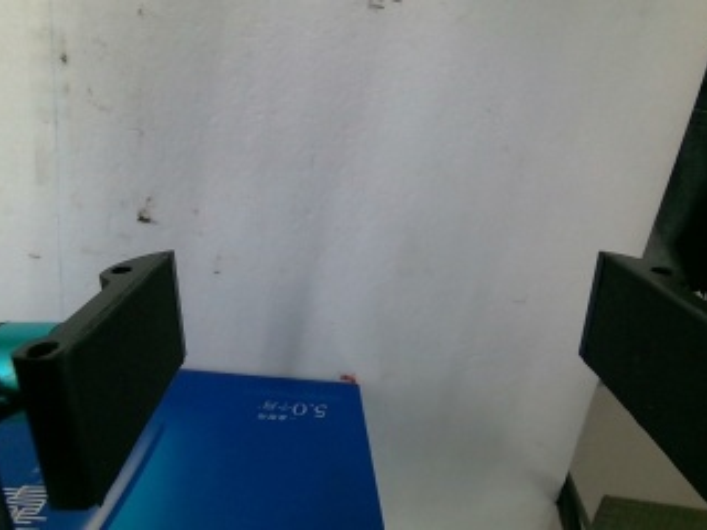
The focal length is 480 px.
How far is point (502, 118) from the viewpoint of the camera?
0.232m

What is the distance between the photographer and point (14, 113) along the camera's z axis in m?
0.209

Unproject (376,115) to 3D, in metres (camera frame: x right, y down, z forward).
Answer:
(0.011, -0.070, 0.225)

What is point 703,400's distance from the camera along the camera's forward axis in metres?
0.075

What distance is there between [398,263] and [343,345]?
54mm

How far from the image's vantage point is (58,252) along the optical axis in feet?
0.756

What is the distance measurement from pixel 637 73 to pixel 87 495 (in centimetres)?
26.9

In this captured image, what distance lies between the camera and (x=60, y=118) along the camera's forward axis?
21.1 centimetres

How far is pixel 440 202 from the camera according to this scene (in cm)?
24.2

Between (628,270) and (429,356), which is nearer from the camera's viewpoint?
(628,270)

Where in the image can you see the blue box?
(248,464)

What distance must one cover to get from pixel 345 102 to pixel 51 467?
19.0 centimetres

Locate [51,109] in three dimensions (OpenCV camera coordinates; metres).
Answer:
(-0.135, -0.070, 0.210)

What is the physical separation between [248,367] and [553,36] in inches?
8.79

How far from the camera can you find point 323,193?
0.234 metres

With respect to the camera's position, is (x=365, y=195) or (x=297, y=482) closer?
(x=297, y=482)

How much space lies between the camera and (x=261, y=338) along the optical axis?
25.6cm
